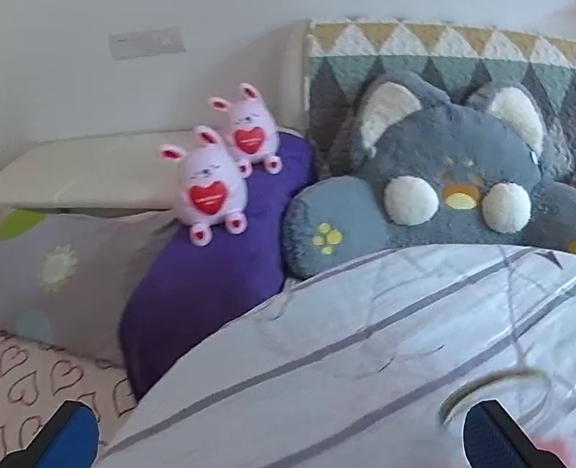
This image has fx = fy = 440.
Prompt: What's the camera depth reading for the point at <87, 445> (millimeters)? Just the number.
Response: 94

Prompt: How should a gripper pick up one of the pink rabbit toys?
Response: Grasp it gently around the body.

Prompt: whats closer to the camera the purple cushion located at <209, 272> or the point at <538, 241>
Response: purple cushion located at <209, 272>

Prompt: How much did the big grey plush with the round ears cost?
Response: Can't tell from the photo.

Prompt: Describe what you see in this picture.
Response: Two pink rabbit toys with red hearts rest on a purple cushion beside a large grey plush animal, with a white striped cover in front and gripper tips at the bottom edge.

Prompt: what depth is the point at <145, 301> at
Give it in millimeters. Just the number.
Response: 575

